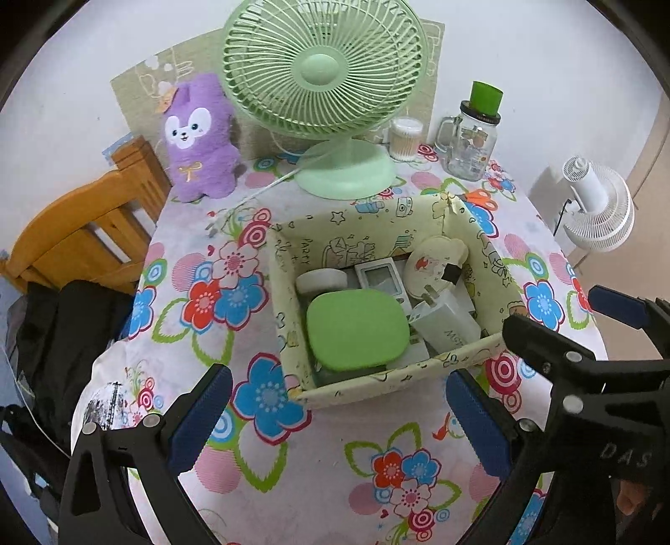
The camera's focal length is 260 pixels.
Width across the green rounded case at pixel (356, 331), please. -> Roughly 3.6 inches.
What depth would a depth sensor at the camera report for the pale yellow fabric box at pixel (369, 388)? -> Roughly 6.4 inches.
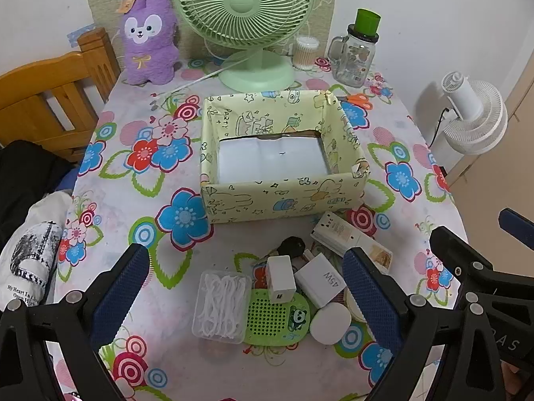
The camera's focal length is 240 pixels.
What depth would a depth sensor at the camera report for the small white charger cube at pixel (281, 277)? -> Roughly 9.9 inches.
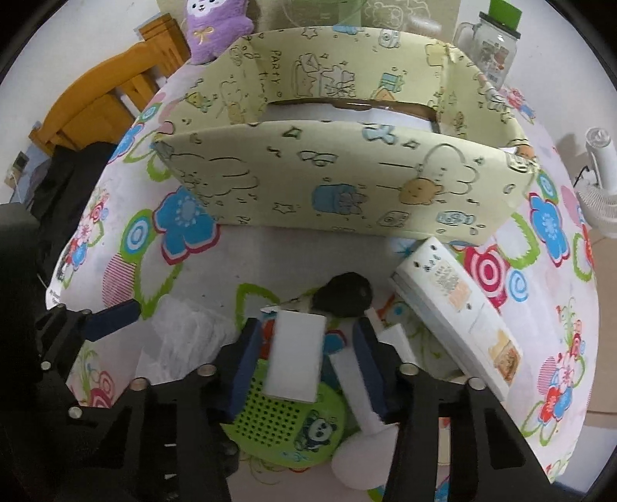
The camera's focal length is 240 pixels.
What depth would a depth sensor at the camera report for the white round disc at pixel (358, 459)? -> Roughly 4.3 inches.
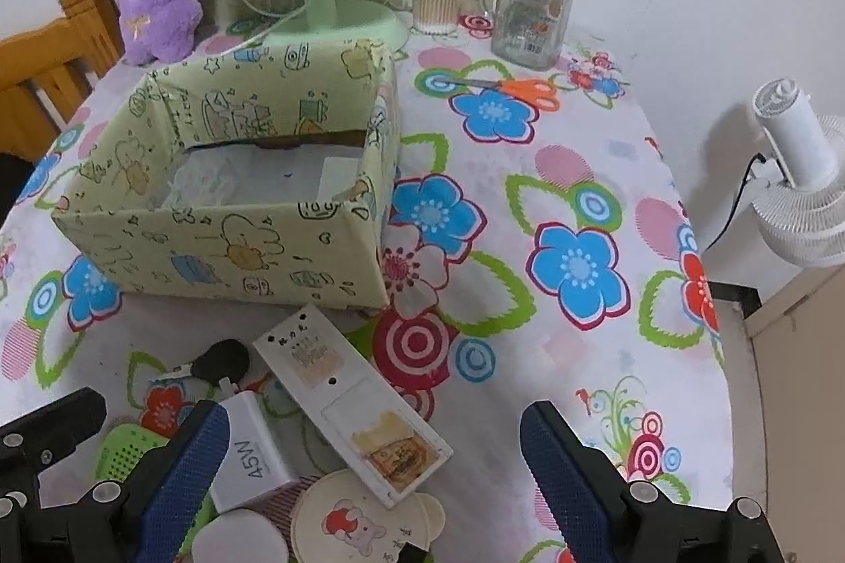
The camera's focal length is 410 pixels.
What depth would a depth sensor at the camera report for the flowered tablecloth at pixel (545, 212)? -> Roughly 11.3 inches.
